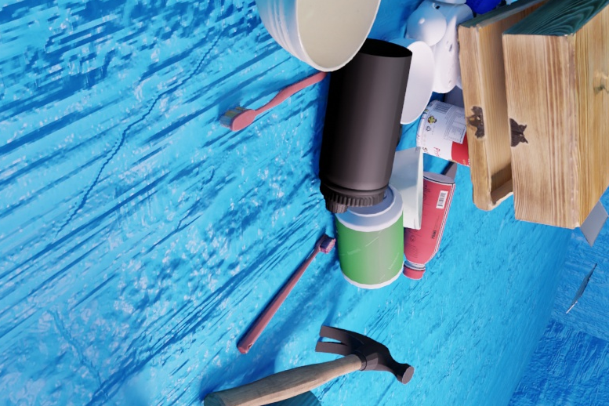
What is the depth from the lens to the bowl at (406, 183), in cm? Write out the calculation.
Opposite edges: (408, 148), (406, 228)
Actual span across the line of sight: about 11.2 cm
Span in the image = sqrt((408 - 406)^2 + (228 - 148)^2) = 80 px
Focal length: about 720 px
Depth = focal length * actual span / span in the image = 720 * 11.2 / 80 = 100.8 cm
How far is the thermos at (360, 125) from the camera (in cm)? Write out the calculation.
Opposite edges: (369, 38), (343, 211)
Actual span across the line of sight: about 20.1 cm
Span in the image = sqrt((369 - 343)^2 + (211 - 38)^2) = 175 px
Depth = focal length * actual span / span in the image = 720 * 20.1 / 175 = 82.7 cm
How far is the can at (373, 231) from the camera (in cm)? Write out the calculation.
Opposite edges: (389, 185), (389, 284)
Actual span across the line of sight: about 12.9 cm
Span in the image = 284 - 185 = 99 px
Depth = focal length * actual span / span in the image = 720 * 12.9 / 99 = 93.8 cm
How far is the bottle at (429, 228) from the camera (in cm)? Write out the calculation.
Opposite edges: (449, 163), (417, 279)
Actual span across the line of sight: about 19.9 cm
Span in the image = sqrt((449 - 417)^2 + (279 - 163)^2) = 120 px
Depth = focal length * actual span / span in the image = 720 * 19.9 / 120 = 119.4 cm
